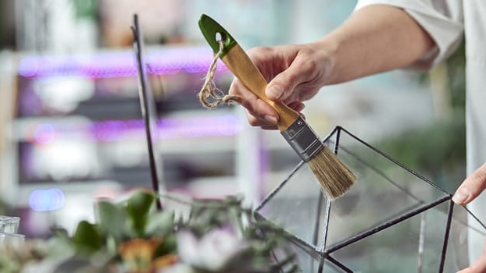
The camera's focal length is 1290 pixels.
Question: What is the direct line distance between the twine loop on brush seen at <212, 89> and the black metal rod seen at <147, 107> (m)? Leave out the unit.
Answer: 0.07

Question: Give the depth of the twine loop on brush relative to the camera. (in m) Leave out the unit.
Answer: 1.27

